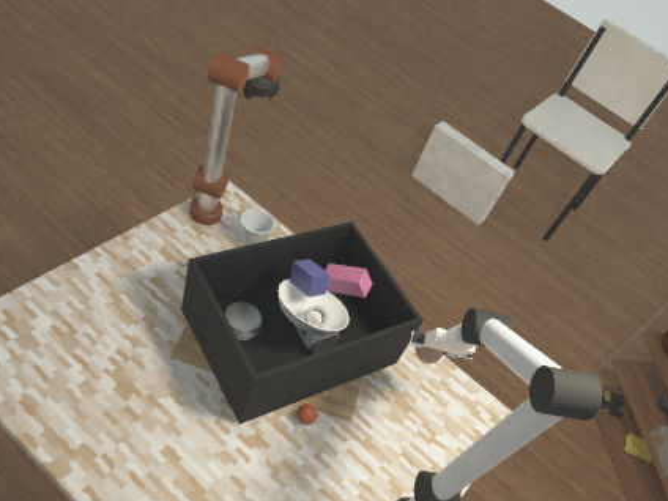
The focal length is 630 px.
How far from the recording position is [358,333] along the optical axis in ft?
4.819

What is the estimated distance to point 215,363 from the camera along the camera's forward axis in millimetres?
1276

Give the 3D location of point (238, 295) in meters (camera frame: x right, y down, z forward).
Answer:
(-0.217, 0.103, 1.440)

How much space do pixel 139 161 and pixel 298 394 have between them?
1.710 meters

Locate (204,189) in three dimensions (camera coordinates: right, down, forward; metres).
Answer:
(-0.305, -0.141, 1.498)

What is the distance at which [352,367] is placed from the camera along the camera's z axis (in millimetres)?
1318

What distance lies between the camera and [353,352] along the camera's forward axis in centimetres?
125.6

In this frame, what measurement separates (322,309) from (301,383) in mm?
165

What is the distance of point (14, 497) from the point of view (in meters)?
1.674

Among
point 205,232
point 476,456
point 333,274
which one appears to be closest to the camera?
point 476,456

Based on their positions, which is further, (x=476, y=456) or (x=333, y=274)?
(x=333, y=274)

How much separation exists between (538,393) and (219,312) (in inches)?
25.12

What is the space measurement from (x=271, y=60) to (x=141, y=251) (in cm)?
52.4

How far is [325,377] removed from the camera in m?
1.281

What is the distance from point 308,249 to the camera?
1.445 metres

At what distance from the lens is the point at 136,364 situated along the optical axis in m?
1.265

